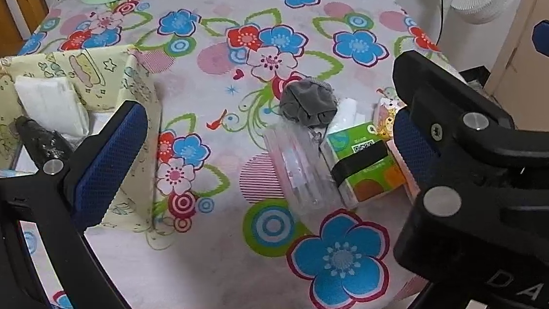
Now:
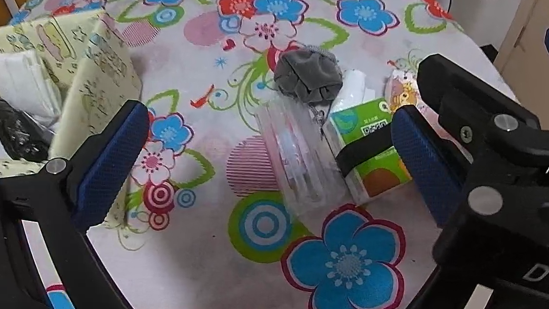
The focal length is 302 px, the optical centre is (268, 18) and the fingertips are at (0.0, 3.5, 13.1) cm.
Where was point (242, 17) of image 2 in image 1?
[249, 49]
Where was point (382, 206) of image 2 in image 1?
[370, 210]
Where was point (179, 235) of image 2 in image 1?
[200, 236]
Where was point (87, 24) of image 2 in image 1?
[118, 57]
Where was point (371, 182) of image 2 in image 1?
[360, 190]
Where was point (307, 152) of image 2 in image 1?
[307, 166]
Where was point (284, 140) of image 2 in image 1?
[288, 156]
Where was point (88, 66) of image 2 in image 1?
[126, 96]
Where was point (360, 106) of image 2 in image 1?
[351, 128]
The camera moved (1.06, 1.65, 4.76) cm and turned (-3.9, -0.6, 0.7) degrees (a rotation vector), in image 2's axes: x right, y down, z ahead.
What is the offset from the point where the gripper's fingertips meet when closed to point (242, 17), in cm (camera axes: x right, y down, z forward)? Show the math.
Same point in image 1: (249, 49)
Lens distortion: small
With the camera's turn undone = (249, 49) rotated by (3.9, 0.6, -0.7) degrees = (253, 29)
Disparity in y = 29 − 17 = 12 px
Pixels from centre = 29 − 18 = 11 px
Depth = (focal length × move down − pixels from centre × move ahead) / disparity = (302 × 1.65 − 11 × 4.76) / 12 = (498.3 − 52.36) / 12 = 445.94 / 12 = 37.2 cm
Right of the camera = (x − centre x) × depth / focal length = (242 − 268) × 37.2 / 302 = -3.2 cm
Down from the camera = (y − centre y) × depth / focal length = (17 − 18) × 37.2 / 302 = -0.1 cm
From the fingertips = (right, down, depth) − fingertips = (-3.2, -0.1, 37.2) − (0.0, 3.5, 13.1) = (-3.2, -3.6, 24.1) cm
Would closing now pinch that exact spot? no
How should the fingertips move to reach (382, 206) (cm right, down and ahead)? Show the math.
Same point in image 1: (370, 210)
Lens distortion: too large to triangulate
Depth by eye ≈ 17.8 cm
Right of the camera ≈ 8.4 cm
Down from the camera ≈ 13.8 cm
From the fingertips = (right, down, depth) − fingertips = (8.4, 13.8, 17.8) − (0.0, 3.5, 13.1) = (8.4, 10.3, 4.7) cm
Would closing now pinch that exact spot? no
